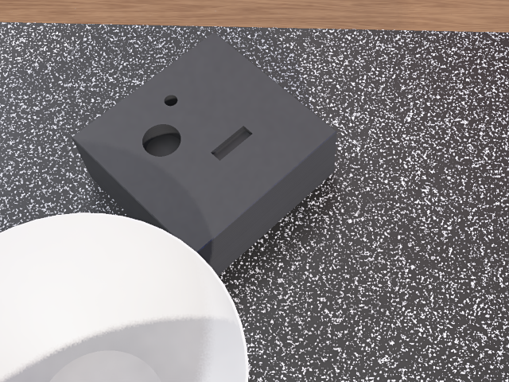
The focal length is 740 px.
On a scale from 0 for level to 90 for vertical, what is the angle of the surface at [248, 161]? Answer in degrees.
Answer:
0
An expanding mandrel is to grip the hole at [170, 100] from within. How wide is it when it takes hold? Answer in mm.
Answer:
7
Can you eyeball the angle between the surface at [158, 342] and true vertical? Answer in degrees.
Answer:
45
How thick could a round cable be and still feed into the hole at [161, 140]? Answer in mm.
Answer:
21
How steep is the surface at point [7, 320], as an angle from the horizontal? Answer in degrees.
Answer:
52
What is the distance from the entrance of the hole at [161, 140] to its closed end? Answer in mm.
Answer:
11
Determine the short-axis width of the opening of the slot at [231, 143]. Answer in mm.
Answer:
7
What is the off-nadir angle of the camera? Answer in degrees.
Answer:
29
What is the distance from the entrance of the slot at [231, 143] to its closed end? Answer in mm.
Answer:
3
